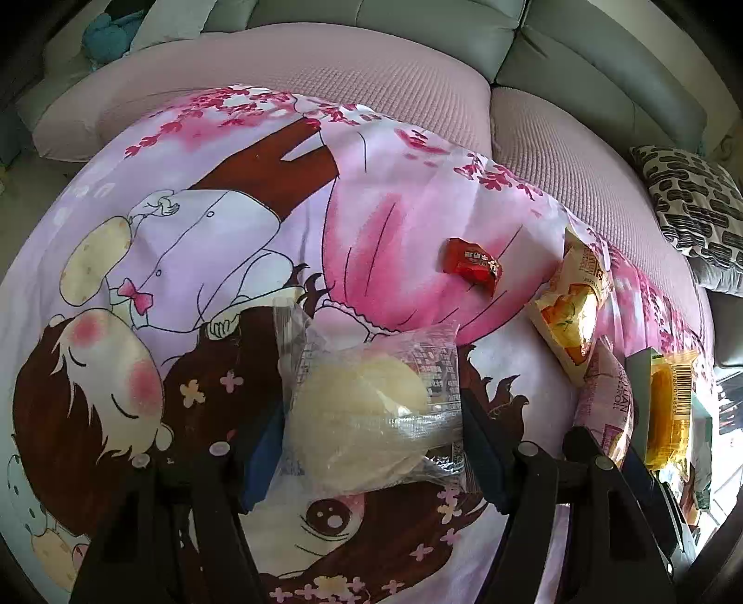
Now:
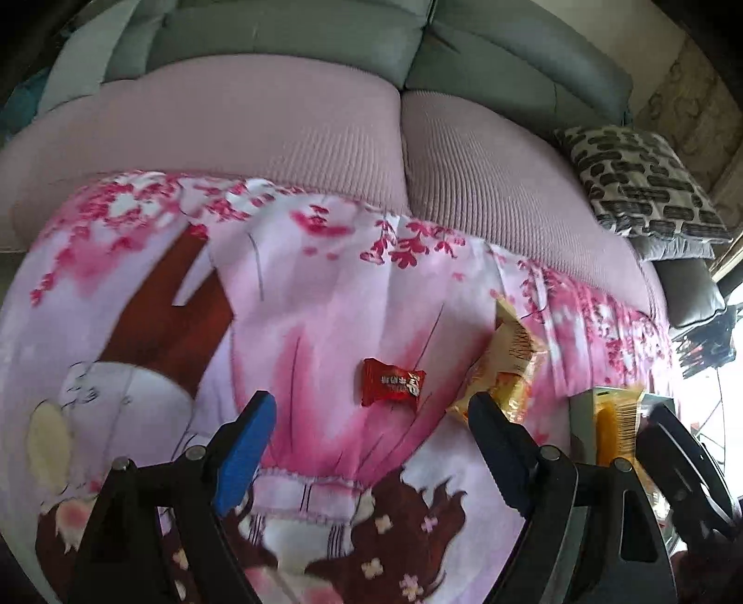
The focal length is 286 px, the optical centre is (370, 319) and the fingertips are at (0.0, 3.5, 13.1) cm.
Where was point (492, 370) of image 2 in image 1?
[564, 283]
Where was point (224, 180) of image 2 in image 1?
[334, 103]
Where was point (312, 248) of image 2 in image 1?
[412, 155]
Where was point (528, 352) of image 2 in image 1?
[597, 272]
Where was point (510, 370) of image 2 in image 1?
[581, 282]
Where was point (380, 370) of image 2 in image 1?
[464, 247]
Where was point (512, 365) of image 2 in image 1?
[583, 278]
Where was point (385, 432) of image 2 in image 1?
[460, 306]
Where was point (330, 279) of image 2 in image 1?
[427, 175]
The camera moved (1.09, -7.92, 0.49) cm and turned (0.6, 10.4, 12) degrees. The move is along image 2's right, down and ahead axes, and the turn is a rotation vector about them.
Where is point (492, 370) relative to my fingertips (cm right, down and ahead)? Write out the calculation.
Match in image 1: (564, 283)
Lens distortion: too large to triangulate
Estimated depth ≈ 17.6 cm
Right of the camera ≈ 8.1 cm
Down from the camera ≈ 3.4 cm
From the fingertips = (right, down, depth) − fingertips = (8.1, 3.4, 17.6) − (0.0, 3.5, 13.1) = (8.1, -0.1, 4.5) cm
Would the fingertips close on that exact spot? no
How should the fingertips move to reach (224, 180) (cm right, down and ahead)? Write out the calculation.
Match in image 1: (334, 103)
Lens distortion: too large to triangulate
Estimated depth ≈ 21.1 cm
Right of the camera ≈ -13.2 cm
Down from the camera ≈ -12.5 cm
From the fingertips = (right, down, depth) − fingertips = (-13.2, -12.5, 21.1) − (0.0, 3.5, 13.1) = (-13.2, -16.0, 8.0) cm
Would the fingertips close on that exact spot? no
